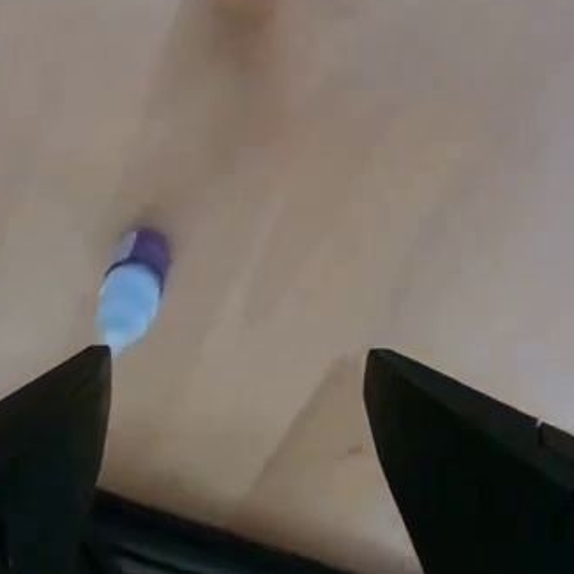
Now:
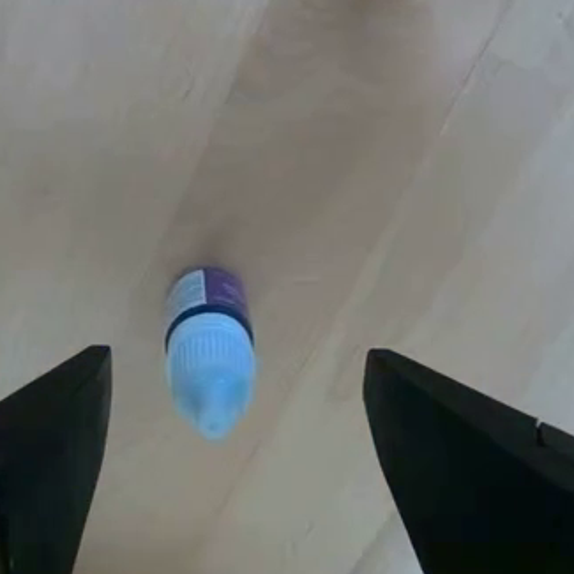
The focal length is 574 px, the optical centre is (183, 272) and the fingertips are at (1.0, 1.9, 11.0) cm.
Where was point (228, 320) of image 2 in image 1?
[145, 270]
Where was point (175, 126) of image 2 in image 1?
[112, 130]
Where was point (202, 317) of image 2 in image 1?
[123, 267]
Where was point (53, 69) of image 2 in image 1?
[22, 99]
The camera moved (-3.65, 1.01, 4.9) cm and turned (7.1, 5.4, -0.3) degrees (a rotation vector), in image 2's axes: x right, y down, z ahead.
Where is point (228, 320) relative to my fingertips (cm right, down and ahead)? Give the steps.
In image 1: (145, 270)
Lens distortion: small
With the camera's turn undone = (145, 270) rotated by (-7.1, -5.4, 0.3) degrees = (89, 342)
Parallax in x = 89 − 228 = -139 px
Pixels from centre = 89 − 183 = -94 px
Depth = (focal length × move right − pixels from centre × move ahead) ÷ parallax = (574 × (-3.65) − (-94) × 4.9) ÷ (-139) = (-2095.1 − (-460.6)) ÷ (-139) = -1634.5 ÷ (-139) = 11.8 cm
Right of the camera = (x − centre x) × depth ÷ focal length = (228 − 183) × 11.8 ÷ 574 = 0.9 cm
Down from the camera = (y − centre y) × depth ÷ focal length = (320 − 272) × 11.8 ÷ 574 = 1.0 cm
From the fingertips = (right, down, depth) − fingertips = (0.9, 1.0, 11.8) − (1.0, 1.9, 11.0) = (-0.1, -0.9, 0.8) cm
Between the fingers? maybe
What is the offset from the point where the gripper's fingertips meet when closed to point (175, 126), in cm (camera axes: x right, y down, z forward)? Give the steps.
In image 1: (112, 130)
Lens distortion: small
With the camera's turn undone = (112, 130) rotated by (-7.1, -5.4, 0.3) degrees = (59, 201)
Parallax in x = 59 − 175 = -116 px
Pixels from centre = 59 − 183 = -124 px
Depth = (focal length × move right − pixels from centre × move ahead) ÷ parallax = (574 × (-3.65) − (-124) × 4.9) ÷ (-116) = (-2095.1 − (-607.6)) ÷ (-116) = -1487.5 ÷ (-116) = 12.8 cm
Right of the camera = (x − centre x) × depth ÷ focal length = (175 − 183) × 12.8 ÷ 574 = -0.2 cm
Down from the camera = (y − centre y) × depth ÷ focal length = (126 − 272) × 12.8 ÷ 574 = -3.3 cm
From the fingertips = (right, down, depth) − fingertips = (-0.2, -3.3, 12.8) − (1.0, 1.9, 11.0) = (-1.2, -5.2, 1.8) cm
Between the fingers? no
